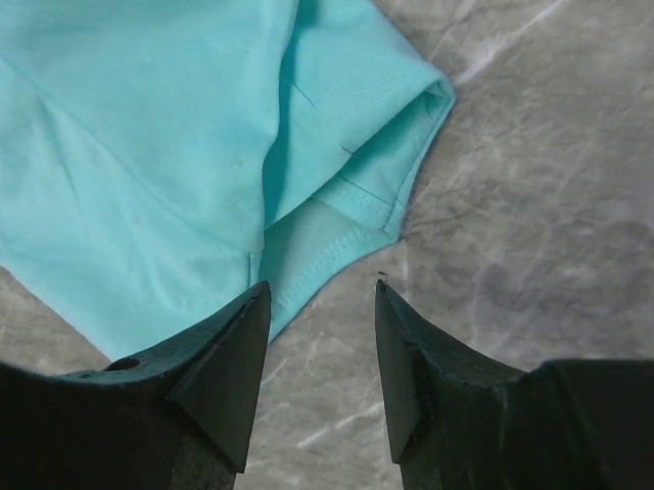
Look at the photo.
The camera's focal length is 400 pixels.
**how far is the spot at (385, 466) from the spot at (101, 175) in real life**
0.222m

**how far is the spot at (579, 61) from the spot at (52, 340) in real life**
0.325m

**how far is the spot at (179, 156) from the spot at (153, 339) in real life**
0.113m

